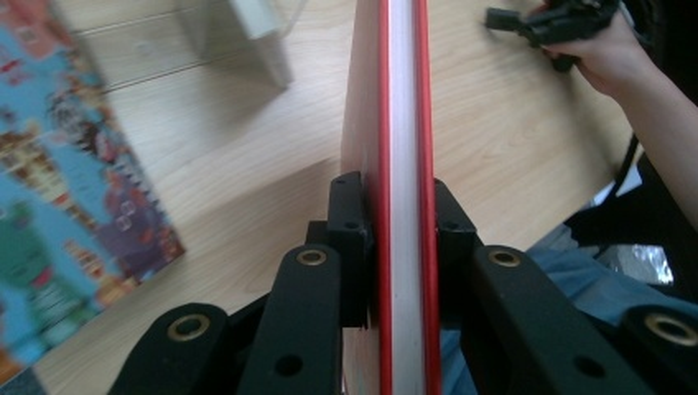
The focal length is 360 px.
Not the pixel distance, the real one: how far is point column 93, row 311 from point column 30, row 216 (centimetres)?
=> around 5.1 centimetres
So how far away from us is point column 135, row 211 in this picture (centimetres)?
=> around 23.8 centimetres
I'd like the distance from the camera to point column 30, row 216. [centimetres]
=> around 15.6 centimetres
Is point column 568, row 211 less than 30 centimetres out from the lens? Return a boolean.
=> false
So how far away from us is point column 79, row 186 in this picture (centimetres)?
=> around 19.5 centimetres
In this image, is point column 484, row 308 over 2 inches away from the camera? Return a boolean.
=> true
